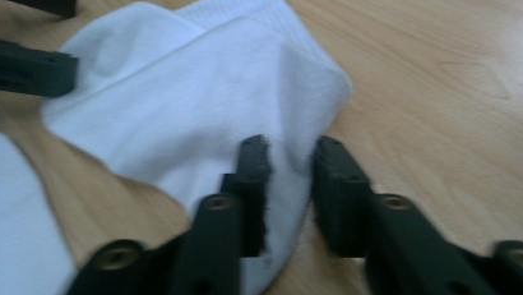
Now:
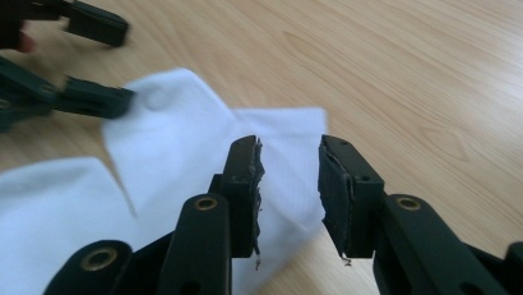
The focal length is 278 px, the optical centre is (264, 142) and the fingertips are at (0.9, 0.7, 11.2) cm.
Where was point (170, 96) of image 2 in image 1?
[126, 43]
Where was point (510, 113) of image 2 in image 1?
out of view
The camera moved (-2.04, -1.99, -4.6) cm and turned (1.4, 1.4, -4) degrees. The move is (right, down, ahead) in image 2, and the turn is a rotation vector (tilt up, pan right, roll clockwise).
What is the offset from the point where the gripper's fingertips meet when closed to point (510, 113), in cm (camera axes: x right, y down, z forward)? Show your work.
Same point in image 1: out of view, so can't triangulate
Depth ≈ 17.9 cm
Right of the camera ≈ 16.0 cm
Down from the camera ≈ -1.9 cm
Offset = (right, down, depth) - fingertips = (16.0, -1.9, 17.9) - (0.9, 0.7, 11.2) = (15.1, -2.6, 6.7) cm
Would the fingertips close on that exact spot? no
